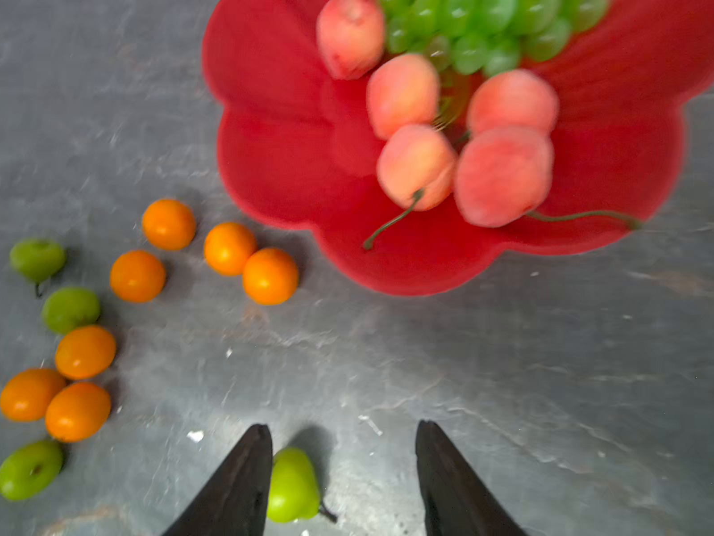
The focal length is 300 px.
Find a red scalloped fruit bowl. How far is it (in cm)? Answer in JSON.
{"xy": [299, 146], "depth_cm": 19.2}
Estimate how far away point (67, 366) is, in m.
0.20
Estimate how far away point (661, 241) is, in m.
0.16
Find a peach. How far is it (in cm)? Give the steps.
Location: (349, 23)
Edges: (317, 39), (384, 39)
Span in pixels = 384 − 317 = 67 px
Real span ≈ 4.1 cm
Depth = focal length × real span ÷ span in pixels = 300 × 4.1 ÷ 67 = 18.4 cm
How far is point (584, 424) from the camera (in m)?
0.15
